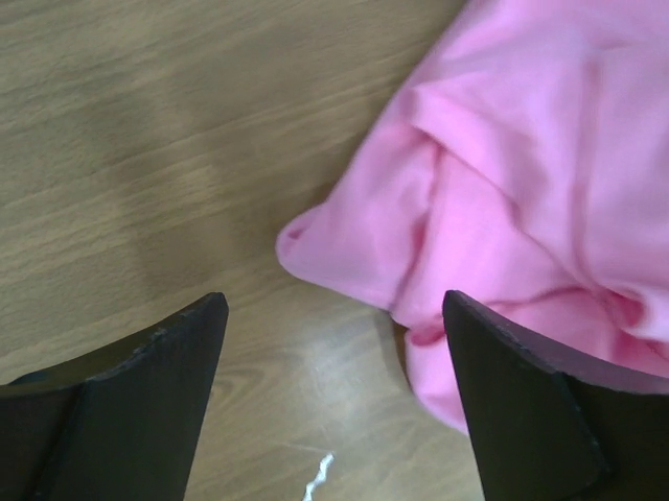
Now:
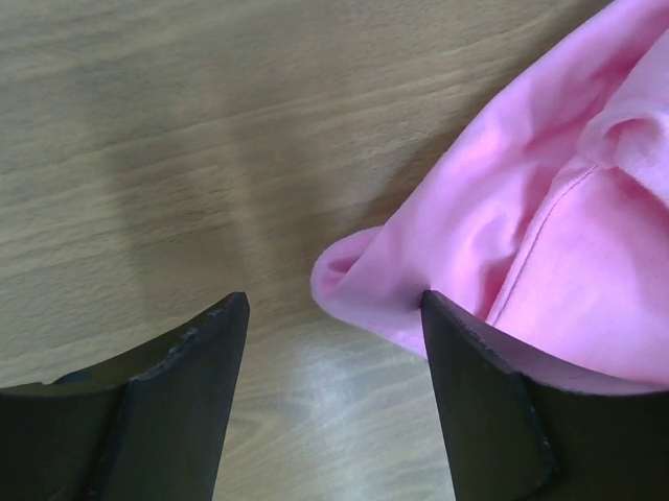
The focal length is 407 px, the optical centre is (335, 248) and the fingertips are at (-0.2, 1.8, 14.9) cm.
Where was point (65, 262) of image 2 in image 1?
[98, 252]
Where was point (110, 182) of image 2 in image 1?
[128, 186]
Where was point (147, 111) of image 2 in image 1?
[154, 129]
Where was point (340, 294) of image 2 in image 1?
[302, 259]
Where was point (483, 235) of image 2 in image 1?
[406, 196]
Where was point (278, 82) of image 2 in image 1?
[252, 97]
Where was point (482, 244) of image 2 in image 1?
[406, 204]
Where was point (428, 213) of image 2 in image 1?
[361, 183]
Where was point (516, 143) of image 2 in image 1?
[424, 121]
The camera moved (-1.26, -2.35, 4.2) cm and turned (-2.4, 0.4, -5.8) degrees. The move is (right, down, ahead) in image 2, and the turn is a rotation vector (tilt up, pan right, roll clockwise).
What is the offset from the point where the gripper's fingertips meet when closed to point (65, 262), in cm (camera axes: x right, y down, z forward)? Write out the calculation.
In image 1: (98, 252)
Lens distortion: small
With the camera's turn undone = (98, 252) rotated by (2.4, -0.4, 5.8) degrees = (95, 211)
Shift in y = 211 - 262 = -51 px
Pixels from centre = 211 - 248 = -37 px
Depth = (focal length × move down - pixels from centre × move ahead) / shift = (407 × (-2.35) - (-37) × 4.2) / (-51) = (-956.45 - (-155.4)) / (-51) = -801.05 / (-51) = 15.7 cm
Right of the camera = (x - centre x) × depth / focal length = (65 - 335) × 15.7 / 407 = -10.4 cm
Down from the camera = (y - centre y) × depth / focal length = (262 - 248) × 15.7 / 407 = 0.5 cm
Offset = (right, down, depth) - fingertips = (-10.4, 0.5, 15.7) - (-0.2, 1.8, 14.9) = (-10.2, -1.3, 0.8) cm
Between the fingers? no
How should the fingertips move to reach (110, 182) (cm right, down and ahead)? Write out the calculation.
In image 1: (128, 186)
Lens distortion: small
With the camera's turn undone = (128, 186) rotated by (2.4, -0.4, 5.8) degrees = (131, 147)
Shift in y = 147 - 182 = -35 px
Pixels from centre = 147 - 248 = -101 px
Depth = (focal length × move down - pixels from centre × move ahead) / shift = (407 × (-2.35) - (-101) × 4.2) / (-35) = (-956.45 - (-424.2)) / (-35) = -532.25 / (-35) = 15.2 cm
Right of the camera = (x - centre x) × depth / focal length = (110 - 335) × 15.2 / 407 = -8.4 cm
Down from the camera = (y - centre y) × depth / focal length = (182 - 248) × 15.2 / 407 = -2.5 cm
Offset = (right, down, depth) - fingertips = (-8.4, -2.5, 15.2) - (-0.2, 1.8, 14.9) = (-8.2, -4.3, 0.3) cm
Between the fingers? no
